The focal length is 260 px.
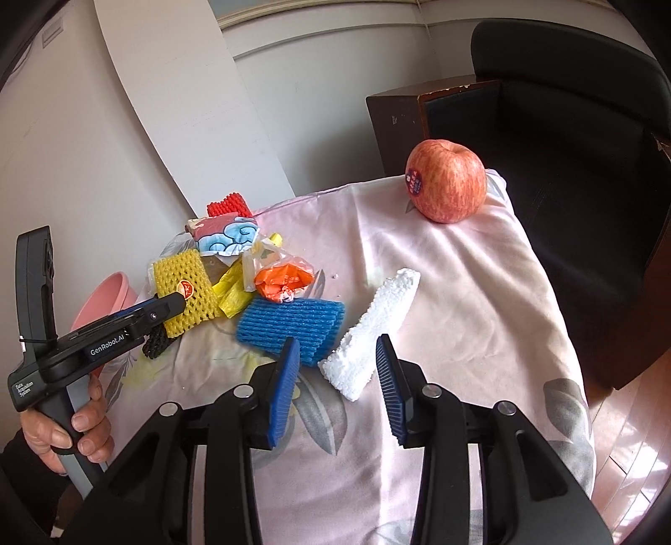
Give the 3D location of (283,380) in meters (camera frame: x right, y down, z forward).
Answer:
(-0.019, 0.037, 0.087)

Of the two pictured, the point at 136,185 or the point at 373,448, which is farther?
the point at 136,185

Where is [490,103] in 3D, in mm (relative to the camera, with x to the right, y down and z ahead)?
(478, -540, 563)

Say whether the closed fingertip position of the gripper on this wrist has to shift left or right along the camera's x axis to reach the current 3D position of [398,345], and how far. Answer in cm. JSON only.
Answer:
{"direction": "right", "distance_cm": 4.1}

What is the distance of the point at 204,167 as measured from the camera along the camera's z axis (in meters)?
0.56

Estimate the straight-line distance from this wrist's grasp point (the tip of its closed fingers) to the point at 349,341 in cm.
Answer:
3.2

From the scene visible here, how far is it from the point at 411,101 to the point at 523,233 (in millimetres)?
440

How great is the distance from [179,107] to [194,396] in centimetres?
62.9

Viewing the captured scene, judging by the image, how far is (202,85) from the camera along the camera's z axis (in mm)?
436

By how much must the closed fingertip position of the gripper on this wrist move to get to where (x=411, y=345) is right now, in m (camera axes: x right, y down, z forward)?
(0.050, 0.011, 0.038)

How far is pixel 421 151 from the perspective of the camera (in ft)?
0.68

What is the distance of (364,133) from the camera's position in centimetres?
98.5

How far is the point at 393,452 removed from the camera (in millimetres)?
121

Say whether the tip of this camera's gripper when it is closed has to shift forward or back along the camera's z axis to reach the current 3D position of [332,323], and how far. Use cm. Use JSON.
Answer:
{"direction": "forward", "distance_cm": 5.6}

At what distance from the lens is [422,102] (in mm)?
450

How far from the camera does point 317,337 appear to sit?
7.01 inches

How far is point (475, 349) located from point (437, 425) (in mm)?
107

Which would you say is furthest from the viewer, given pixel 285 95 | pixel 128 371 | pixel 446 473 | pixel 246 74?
pixel 285 95

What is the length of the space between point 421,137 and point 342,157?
54.1 cm

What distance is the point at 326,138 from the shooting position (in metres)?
0.92

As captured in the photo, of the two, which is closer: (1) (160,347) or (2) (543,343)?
(2) (543,343)

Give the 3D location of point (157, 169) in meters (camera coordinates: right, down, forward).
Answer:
(-0.520, -0.310, 0.567)

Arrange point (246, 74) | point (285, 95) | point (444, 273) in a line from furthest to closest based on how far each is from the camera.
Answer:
1. point (285, 95)
2. point (246, 74)
3. point (444, 273)

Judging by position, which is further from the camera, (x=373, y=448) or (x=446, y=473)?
(x=373, y=448)

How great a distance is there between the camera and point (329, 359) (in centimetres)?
15.8

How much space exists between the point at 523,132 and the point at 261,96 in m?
0.89

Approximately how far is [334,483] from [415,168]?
0.25 m
